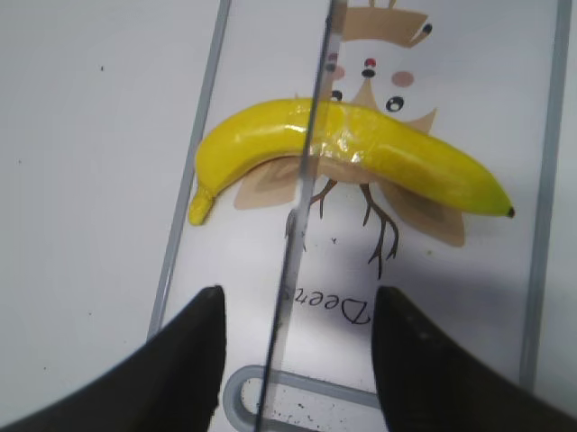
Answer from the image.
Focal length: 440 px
gripper pushed 27 centimetres where it points... still short of the board seen at column 477, row 262? Answer yes or no.
Answer:
no
The board seen at column 477, row 262, left of the hand or right of it?
Answer:
right
The blade seen at column 303, row 226: how far in front of the fingers, along the direction the hand points?
Answer:
around 13.3 centimetres
